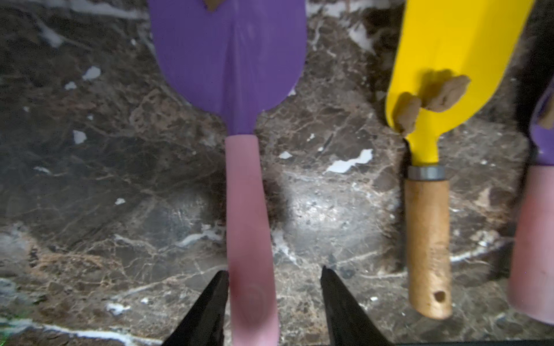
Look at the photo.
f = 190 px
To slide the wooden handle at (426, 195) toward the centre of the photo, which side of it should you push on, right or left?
Right.
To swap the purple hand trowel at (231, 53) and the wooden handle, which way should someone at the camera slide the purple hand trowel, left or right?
Right.
